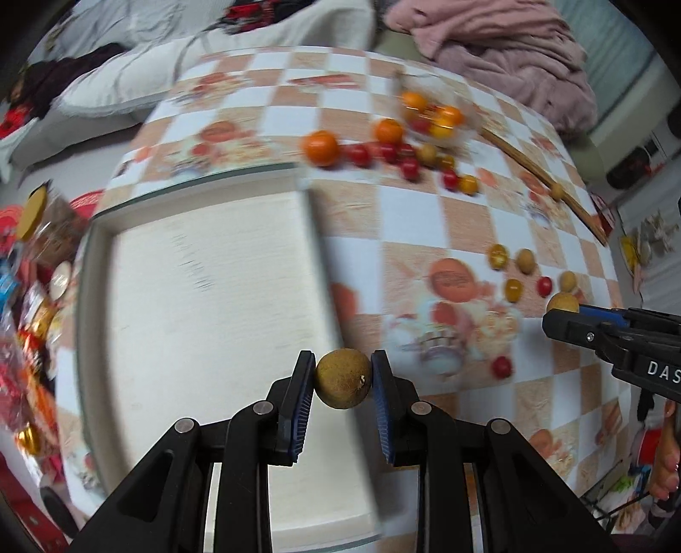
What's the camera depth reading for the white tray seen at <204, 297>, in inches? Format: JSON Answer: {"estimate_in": 7.1}
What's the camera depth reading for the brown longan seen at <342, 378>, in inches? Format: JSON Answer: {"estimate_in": 4.1}
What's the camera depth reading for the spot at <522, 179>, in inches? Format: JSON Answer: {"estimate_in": 11.2}
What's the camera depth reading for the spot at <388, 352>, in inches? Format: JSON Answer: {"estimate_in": 7.5}
